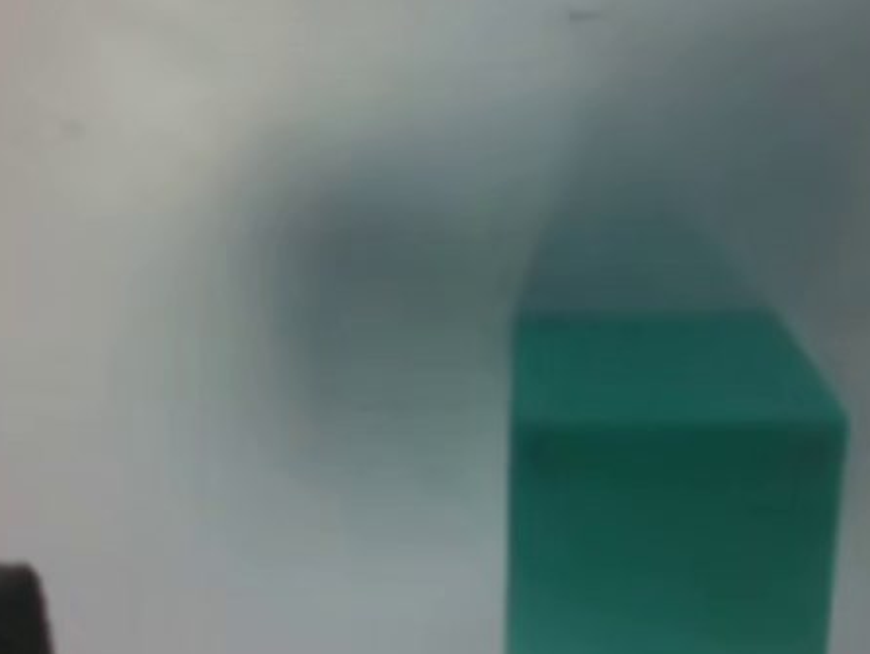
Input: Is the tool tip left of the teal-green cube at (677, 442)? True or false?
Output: true
